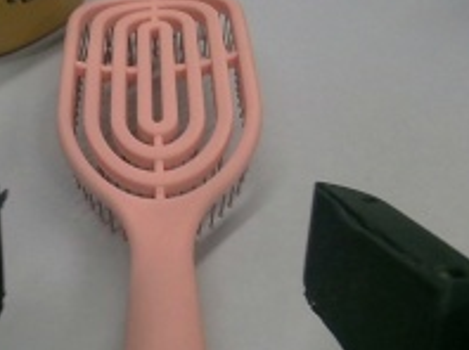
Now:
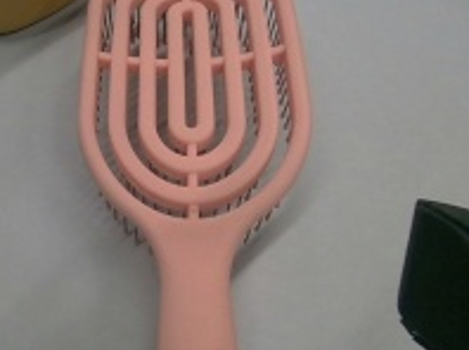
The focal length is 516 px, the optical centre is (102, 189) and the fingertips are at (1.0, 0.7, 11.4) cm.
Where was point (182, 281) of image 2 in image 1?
[149, 251]
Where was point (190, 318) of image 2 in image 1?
[157, 281]
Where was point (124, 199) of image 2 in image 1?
[98, 184]
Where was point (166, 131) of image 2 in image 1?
[136, 125]
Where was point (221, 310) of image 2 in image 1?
[184, 275]
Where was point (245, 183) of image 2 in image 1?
[204, 167]
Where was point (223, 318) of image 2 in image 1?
[187, 281]
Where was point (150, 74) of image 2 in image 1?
[121, 79]
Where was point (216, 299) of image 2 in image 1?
[180, 264]
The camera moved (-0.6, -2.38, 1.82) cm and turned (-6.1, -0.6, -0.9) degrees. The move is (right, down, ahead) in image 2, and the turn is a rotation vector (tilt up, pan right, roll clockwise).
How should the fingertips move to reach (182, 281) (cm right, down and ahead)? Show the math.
Same point in image 1: (149, 251)
Lens distortion: small
Corrected for the turn = (149, 251) rotated by (6.1, 0.6, 0.9) degrees = (154, 197)
Shift in y = 197 − 281 = -84 px
Pixels from centre = 197 − 189 = 8 px
Depth = (focal length × move down − pixels from centre × move ahead) / shift = (516 × (-2.38) − 8 × 1.82) / (-84) = (-1228.08 − 14.56) / (-84) = -1242.64 / (-84) = 14.8 cm
Right of the camera = (x − centre x) × depth / focal length = (182 − 102) × 14.8 / 516 = 2.3 cm
Down from the camera = (y − centre y) × depth / focal length = (281 − 189) × 14.8 / 516 = 2.6 cm
Offset = (right, down, depth) − fingertips = (2.3, 2.6, 14.8) − (1.0, 0.7, 11.4) = (1.3, 1.9, 3.4) cm
Between the fingers? no
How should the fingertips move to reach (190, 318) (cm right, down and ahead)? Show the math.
Same point in image 1: (157, 281)
Lens distortion: small
Corrected for the turn = (157, 281) rotated by (6.1, 0.6, 0.9) degrees = (161, 226)
Shift in y = 226 − 318 = -92 px
Pixels from centre = 226 − 189 = 37 px
Depth = (focal length × move down − pixels from centre × move ahead) / shift = (516 × (-2.38) − 37 × 1.82) / (-92) = (-1228.08 − 67.34) / (-92) = -1295.42 / (-92) = 14.1 cm
Right of the camera = (x − centre x) × depth / focal length = (190 − 102) × 14.1 / 516 = 2.4 cm
Down from the camera = (y − centre y) × depth / focal length = (318 − 189) × 14.1 / 516 = 3.5 cm
Offset = (right, down, depth) − fingertips = (2.4, 3.5, 14.1) − (1.0, 0.7, 11.4) = (1.4, 2.8, 2.7) cm
Between the fingers? no
